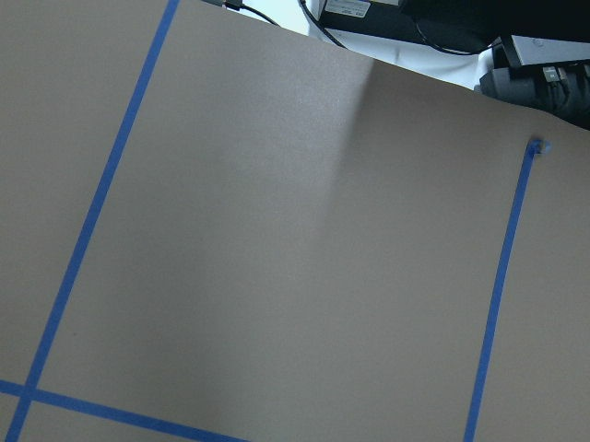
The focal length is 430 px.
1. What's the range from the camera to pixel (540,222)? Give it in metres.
0.448
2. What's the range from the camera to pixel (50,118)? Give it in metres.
0.399
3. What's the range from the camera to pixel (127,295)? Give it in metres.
0.387
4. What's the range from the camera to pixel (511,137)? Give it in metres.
0.457
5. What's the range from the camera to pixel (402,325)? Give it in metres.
0.415
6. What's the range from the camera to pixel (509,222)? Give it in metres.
0.444
